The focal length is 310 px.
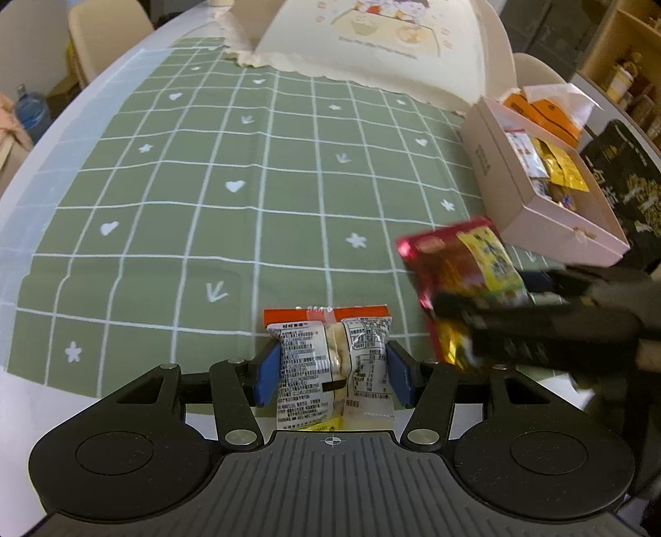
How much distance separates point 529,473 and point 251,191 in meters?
0.24

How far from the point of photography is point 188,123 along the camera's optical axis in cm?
26.4

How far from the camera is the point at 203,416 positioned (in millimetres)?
141

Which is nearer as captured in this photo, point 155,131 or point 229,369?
point 229,369

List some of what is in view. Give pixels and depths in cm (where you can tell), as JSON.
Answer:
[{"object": "black bag", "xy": [632, 186]}, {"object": "green checked tablecloth", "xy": [231, 198], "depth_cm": 22.5}, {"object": "orange carton", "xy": [541, 112], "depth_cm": 38.6}]

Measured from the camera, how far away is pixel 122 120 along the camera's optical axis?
0.25m

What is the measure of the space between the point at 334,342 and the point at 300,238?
98 millimetres

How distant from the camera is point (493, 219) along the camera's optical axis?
0.28 m

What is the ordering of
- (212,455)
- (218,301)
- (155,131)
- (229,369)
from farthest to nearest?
1. (155,131)
2. (218,301)
3. (229,369)
4. (212,455)

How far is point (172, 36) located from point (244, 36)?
0.534 feet

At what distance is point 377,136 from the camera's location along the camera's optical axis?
31.0 centimetres

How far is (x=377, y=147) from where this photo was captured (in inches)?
11.79

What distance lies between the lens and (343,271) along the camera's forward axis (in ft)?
0.70

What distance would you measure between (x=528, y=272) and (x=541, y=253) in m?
0.10

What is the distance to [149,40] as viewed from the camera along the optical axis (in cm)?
39.8

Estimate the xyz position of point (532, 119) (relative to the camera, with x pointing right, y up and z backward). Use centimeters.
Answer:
(34.2, 26.2, -39.9)

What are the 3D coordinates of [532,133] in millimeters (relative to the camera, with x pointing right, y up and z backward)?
(286, 199, -340)

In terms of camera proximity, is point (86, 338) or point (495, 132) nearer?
point (86, 338)
